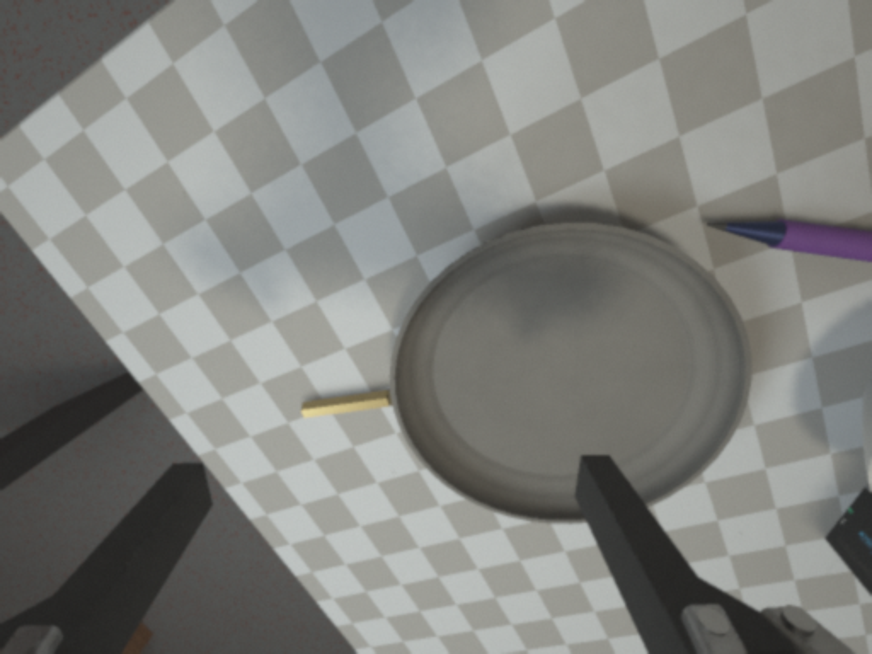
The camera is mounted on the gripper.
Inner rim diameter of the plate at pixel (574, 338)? 14.3 cm
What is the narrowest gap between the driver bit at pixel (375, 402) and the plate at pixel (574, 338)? 1.0 cm
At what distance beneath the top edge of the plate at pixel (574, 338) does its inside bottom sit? 1.5 cm
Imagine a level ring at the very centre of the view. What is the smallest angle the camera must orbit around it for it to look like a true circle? 25 deg
